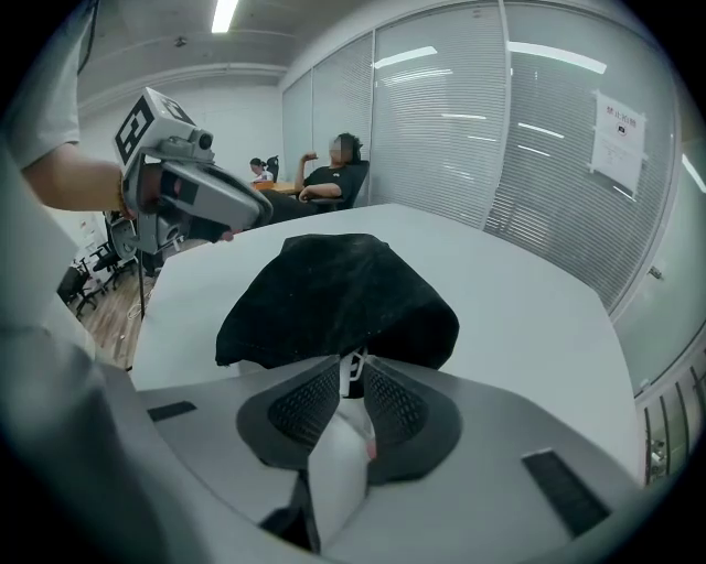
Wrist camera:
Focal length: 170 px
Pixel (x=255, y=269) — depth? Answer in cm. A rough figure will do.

31

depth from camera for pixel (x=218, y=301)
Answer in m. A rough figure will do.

0.23

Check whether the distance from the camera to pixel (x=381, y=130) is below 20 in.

No

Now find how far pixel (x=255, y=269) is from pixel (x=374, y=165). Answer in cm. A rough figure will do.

143

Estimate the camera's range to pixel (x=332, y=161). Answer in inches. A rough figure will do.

46

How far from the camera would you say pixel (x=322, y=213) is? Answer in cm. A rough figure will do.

109

